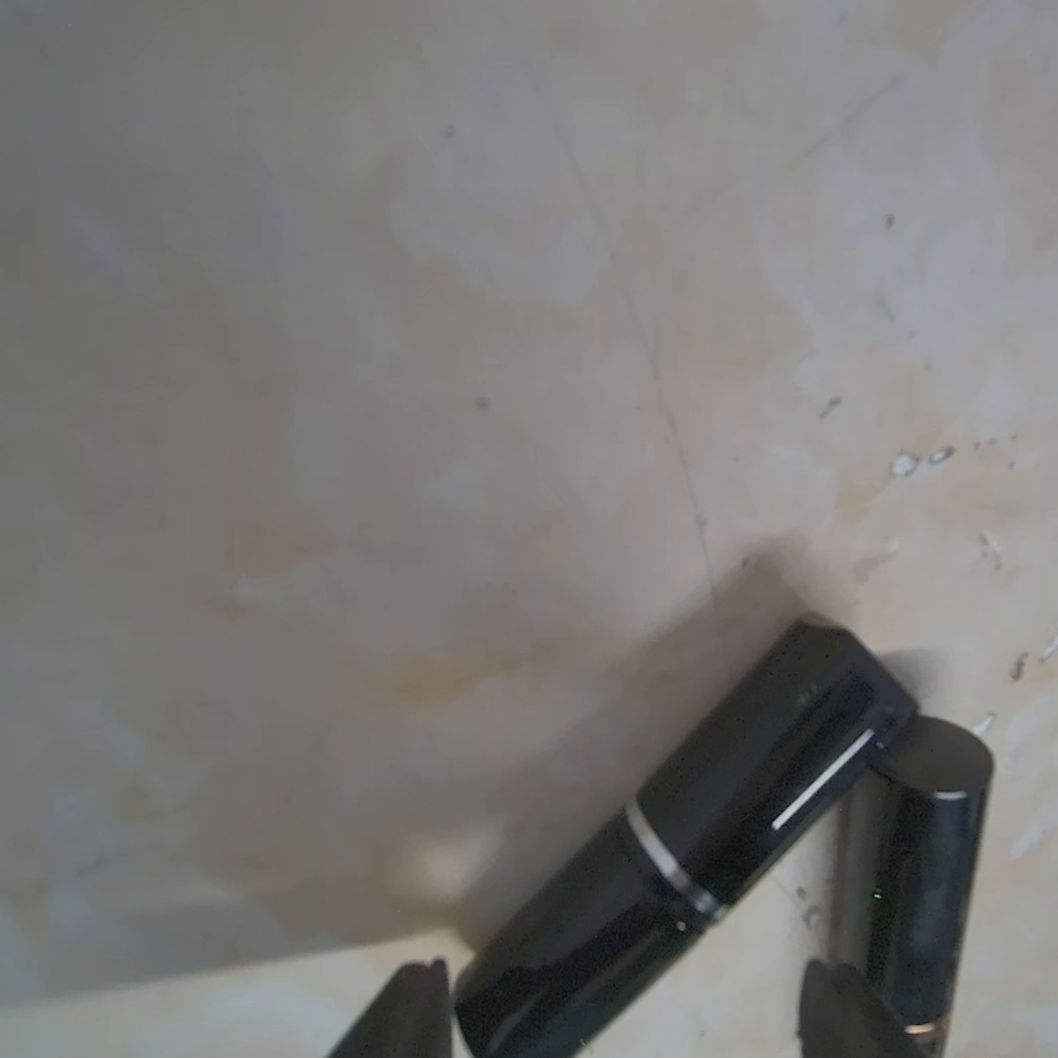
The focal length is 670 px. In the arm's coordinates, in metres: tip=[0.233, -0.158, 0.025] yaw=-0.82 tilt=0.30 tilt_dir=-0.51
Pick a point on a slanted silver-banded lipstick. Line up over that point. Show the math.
Slanted silver-banded lipstick: at (694, 849)
Spot straight below the gripper: (606, 983)
Offset right in the image ≈ 0.013 m
Offset up in the image ≈ 0.018 m
Image right, in the arm's axes = (cos(yaw), sin(yaw)) = (cos(-0.82), sin(-0.82)) = (0.682, -0.731)
Image up, in the arm's axes = (-sin(yaw), cos(yaw)) = (0.731, 0.682)
Move = offset right × image right + offset up × image up = 0.013 × (0.682, -0.731) + 0.018 × (0.731, 0.682) = (0.022, 0.003) m
New position = tip + move = (0.233, -0.158) + (0.022, 0.003) = (0.255, -0.155) m
Length of the move = √(0.022² + 0.003²) = 0.022 m
Lined up before the move (within 0.02 m)? 0.022 ≥ 0.02, so no
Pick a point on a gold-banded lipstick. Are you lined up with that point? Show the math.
Gold-banded lipstick: at (917, 879)
Spot straight below the gripper: (606, 983)
Offset right in the image ≈ 0.051 m
Offset up in the image ≈ 0.005 m
Image right, in the arm's axes = (cos(yaw), sin(yaw)) = (cos(-0.82), sin(-0.82)) = (0.682, -0.731)
Image up, in the arm's axes = (-sin(yaw), cos(yaw)) = (0.731, 0.682)
Move = offset right × image right + offset up × image up = 0.051 × (0.682, -0.731) + 0.005 × (0.731, 0.682) = (0.038, -0.034) m
New position = tip + move = (0.233, -0.158) + (0.038, -0.034) = (0.271, -0.192) m
Length of the move = √(0.038² + (-0.034)²) = 0.051 m
Lined up (within 0.02 m)? 0.051 ≥ 0.02, so no
